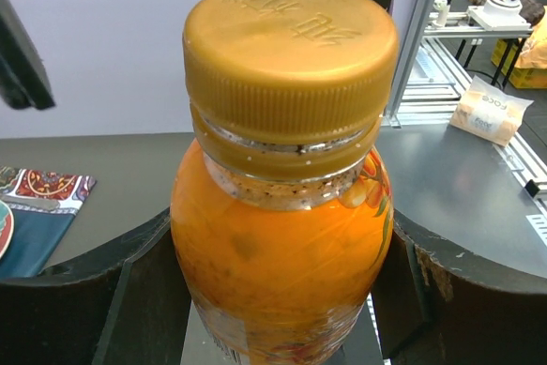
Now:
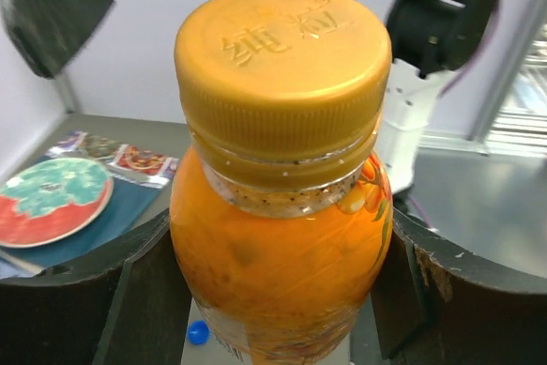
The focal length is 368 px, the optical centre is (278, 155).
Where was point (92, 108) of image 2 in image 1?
out of view
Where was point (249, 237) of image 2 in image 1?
moved
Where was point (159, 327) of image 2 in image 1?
on the gripper
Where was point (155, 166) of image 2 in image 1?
[64, 189]
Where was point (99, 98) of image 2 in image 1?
out of view
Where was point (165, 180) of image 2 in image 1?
[80, 203]
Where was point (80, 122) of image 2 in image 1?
out of view
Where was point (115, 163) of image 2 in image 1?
[15, 193]
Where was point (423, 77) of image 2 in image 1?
hidden
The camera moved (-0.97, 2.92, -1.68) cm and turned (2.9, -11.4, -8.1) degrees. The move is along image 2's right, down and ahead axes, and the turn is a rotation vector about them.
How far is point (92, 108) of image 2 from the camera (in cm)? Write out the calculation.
In image 1: out of view, so can't triangulate
Depth by eye ≈ 97.0 cm
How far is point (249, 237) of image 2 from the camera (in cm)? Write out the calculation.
In image 1: it moved, so can't triangulate
Depth by eye ≈ 8.0 cm
